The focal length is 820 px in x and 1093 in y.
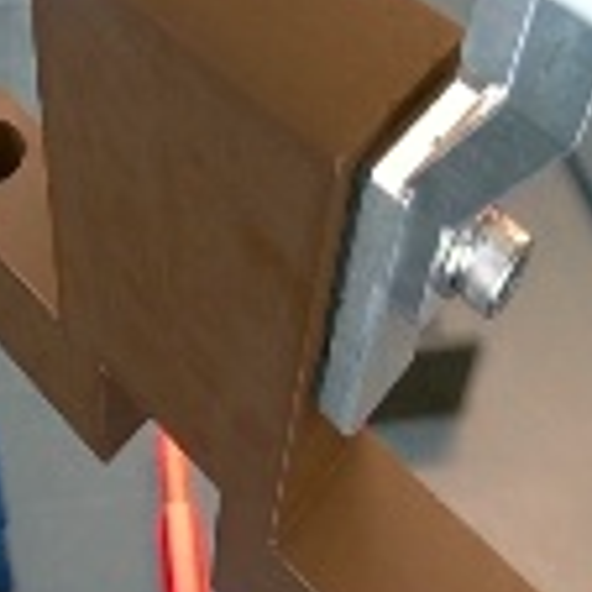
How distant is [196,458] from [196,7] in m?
0.072

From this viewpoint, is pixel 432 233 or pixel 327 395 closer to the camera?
pixel 432 233

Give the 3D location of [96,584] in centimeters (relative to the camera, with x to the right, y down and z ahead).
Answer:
(-10.9, 11.9, 43.6)

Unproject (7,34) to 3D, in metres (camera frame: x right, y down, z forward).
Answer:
(-0.225, -0.155, 0.631)

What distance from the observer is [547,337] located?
58.1 cm

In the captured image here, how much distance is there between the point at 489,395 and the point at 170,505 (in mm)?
218

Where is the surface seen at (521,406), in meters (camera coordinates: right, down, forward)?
(0.140, 0.053, 0.543)

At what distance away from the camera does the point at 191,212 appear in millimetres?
134

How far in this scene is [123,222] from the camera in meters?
0.148

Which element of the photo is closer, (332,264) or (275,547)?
(332,264)

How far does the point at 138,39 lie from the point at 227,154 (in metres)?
0.020

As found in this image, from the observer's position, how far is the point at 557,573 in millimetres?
475

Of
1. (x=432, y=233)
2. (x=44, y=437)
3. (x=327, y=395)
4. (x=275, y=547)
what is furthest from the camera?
(x=44, y=437)

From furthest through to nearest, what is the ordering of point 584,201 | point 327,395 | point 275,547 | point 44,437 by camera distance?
point 584,201 → point 44,437 → point 275,547 → point 327,395

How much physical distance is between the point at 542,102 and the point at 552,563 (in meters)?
0.414

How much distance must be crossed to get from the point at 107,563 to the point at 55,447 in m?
0.072

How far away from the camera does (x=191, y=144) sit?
5.01 inches

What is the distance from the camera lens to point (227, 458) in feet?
0.521

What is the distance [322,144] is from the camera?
0.367 ft

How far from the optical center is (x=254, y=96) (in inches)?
4.53

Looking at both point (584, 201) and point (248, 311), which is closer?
point (248, 311)

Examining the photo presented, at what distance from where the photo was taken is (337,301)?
0.426 ft
